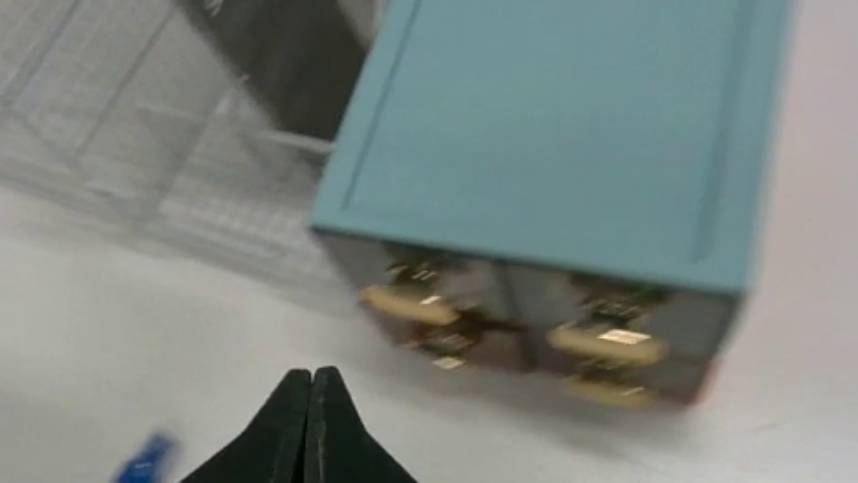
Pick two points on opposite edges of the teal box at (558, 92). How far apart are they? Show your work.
True size ≈ 15.9 cm
Edge pixels: (368, 61), (770, 127)
Size in the image = √((770 - 368)² + (127 - 61)²) = 407 px
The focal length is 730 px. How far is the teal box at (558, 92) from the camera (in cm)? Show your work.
Depth = focal length · true size / size in the image = 730 · 15.9 / 407 = 28.5 cm
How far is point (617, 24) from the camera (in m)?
0.28
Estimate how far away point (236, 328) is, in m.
0.46
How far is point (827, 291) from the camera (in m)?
0.36
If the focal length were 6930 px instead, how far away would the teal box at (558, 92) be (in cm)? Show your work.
Depth = focal length · true size / size in the image = 6930 · 15.9 / 407 = 270.7 cm
